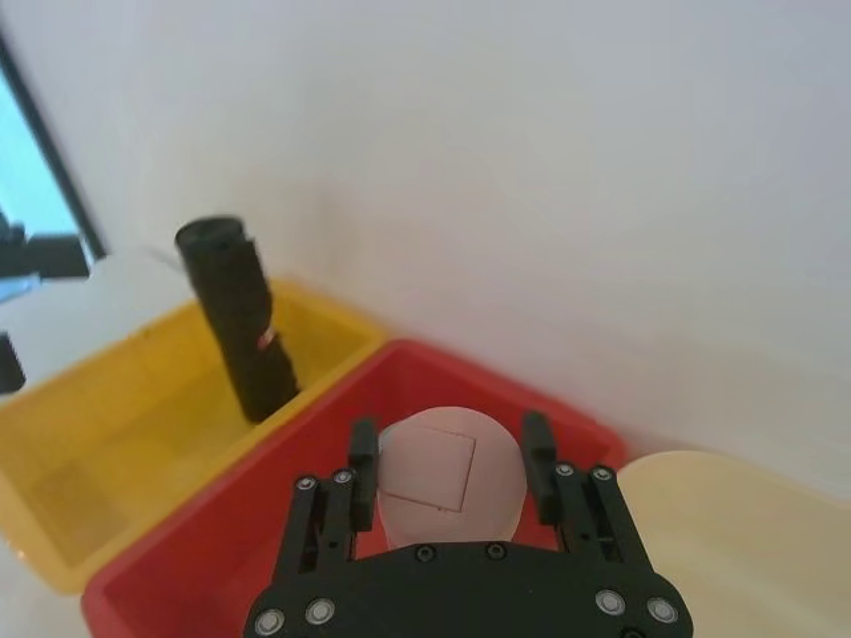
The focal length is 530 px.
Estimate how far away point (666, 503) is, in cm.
25.4
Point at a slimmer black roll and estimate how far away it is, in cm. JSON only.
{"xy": [217, 251], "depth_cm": 28.1}
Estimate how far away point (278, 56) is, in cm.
32.7
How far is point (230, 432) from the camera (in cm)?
36.5
